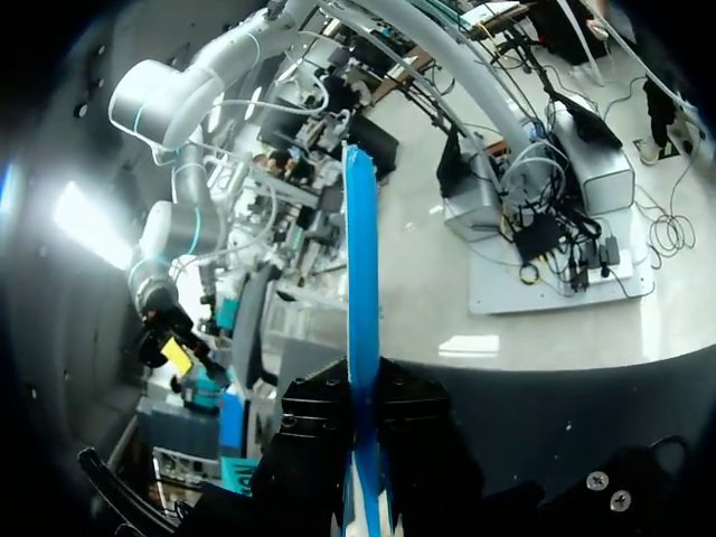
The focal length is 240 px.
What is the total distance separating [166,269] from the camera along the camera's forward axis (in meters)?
0.32

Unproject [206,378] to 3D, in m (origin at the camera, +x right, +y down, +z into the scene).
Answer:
(-1.231, 0.810, 1.409)

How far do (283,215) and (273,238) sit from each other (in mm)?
509

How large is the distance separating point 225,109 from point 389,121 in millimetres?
3700

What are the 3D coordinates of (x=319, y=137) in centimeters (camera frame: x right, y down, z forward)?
(-40.3, -122.9, 183.2)

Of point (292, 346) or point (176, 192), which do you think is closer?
point (176, 192)

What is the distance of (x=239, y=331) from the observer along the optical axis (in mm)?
1643

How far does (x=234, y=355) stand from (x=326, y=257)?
1.27 m

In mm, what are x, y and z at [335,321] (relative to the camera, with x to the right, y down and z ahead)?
(-240, 384, 1899)

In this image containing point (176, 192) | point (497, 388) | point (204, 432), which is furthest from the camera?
point (204, 432)

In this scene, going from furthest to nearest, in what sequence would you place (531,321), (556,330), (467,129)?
(531,321)
(556,330)
(467,129)

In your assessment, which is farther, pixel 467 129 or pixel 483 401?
pixel 467 129

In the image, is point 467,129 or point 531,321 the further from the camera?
point 531,321

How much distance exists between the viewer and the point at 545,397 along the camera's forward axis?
0.13m

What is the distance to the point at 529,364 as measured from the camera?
0.69 m

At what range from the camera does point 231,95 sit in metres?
3.22

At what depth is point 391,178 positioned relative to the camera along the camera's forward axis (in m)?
1.96

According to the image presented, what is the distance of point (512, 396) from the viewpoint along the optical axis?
0.16 m

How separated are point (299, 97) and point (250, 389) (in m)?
4.88

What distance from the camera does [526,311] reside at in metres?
0.77

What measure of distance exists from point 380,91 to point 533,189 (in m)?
0.77

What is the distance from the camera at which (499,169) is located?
0.83 m

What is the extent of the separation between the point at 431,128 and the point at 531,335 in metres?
1.78
